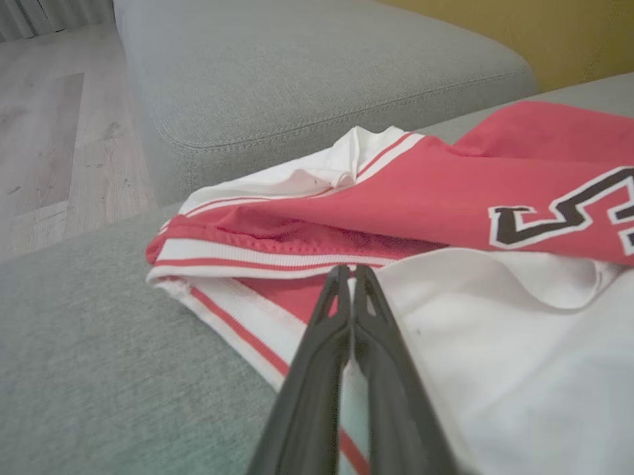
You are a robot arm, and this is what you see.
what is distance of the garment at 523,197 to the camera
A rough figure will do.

12 cm

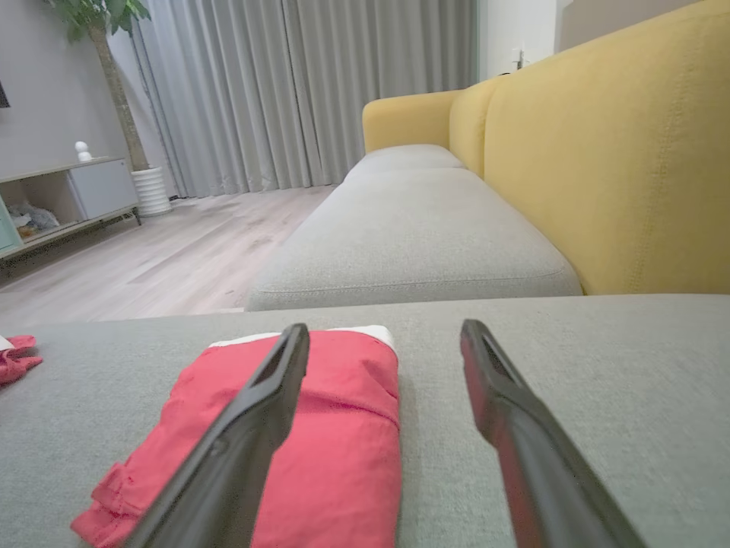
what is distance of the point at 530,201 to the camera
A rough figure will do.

90 cm

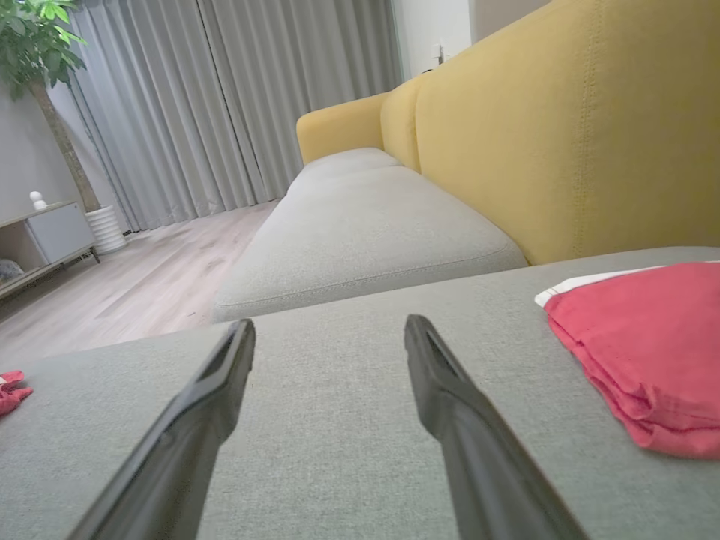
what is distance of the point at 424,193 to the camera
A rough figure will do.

98 cm

